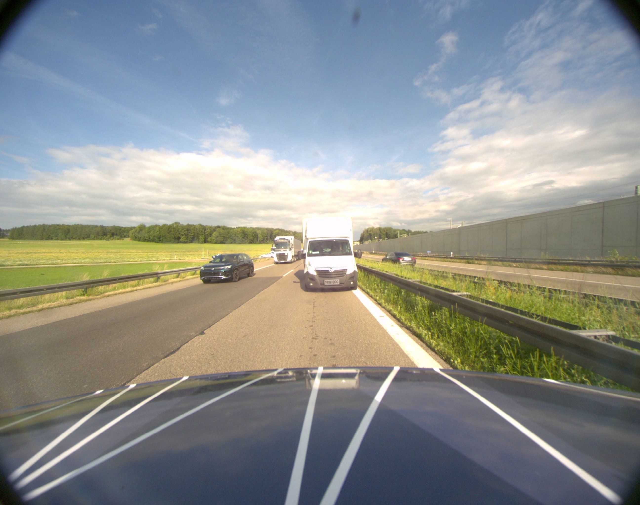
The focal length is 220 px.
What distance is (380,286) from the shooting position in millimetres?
8241

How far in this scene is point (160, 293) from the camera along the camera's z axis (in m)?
10.4

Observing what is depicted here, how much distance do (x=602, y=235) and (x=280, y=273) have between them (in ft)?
93.3

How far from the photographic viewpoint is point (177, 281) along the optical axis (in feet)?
46.5

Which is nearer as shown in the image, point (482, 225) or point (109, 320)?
point (109, 320)

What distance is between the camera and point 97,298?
9.24 meters

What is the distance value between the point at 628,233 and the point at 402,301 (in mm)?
26007

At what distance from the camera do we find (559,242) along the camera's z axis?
23500 mm

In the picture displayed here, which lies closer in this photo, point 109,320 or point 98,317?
point 109,320

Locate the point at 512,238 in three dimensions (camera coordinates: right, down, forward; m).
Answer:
(24.84, -2.15, 29.16)

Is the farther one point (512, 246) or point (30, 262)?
point (30, 262)

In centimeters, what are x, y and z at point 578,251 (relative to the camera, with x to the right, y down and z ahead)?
(2488, -34, 2176)

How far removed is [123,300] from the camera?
28.9 ft

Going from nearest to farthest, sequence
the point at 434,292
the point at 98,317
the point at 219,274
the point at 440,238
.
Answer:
the point at 434,292 < the point at 98,317 < the point at 219,274 < the point at 440,238

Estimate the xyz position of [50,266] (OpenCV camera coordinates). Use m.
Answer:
(-55.04, 2.45, 45.68)

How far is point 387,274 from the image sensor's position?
353 inches

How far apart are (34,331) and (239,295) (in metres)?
5.15

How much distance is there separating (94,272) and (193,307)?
4554 cm

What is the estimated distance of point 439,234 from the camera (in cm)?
4714

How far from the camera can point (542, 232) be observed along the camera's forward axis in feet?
83.1

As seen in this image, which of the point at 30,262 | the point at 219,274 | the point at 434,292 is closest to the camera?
the point at 434,292

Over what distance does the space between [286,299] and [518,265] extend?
945 inches

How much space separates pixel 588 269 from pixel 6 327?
28.8 metres
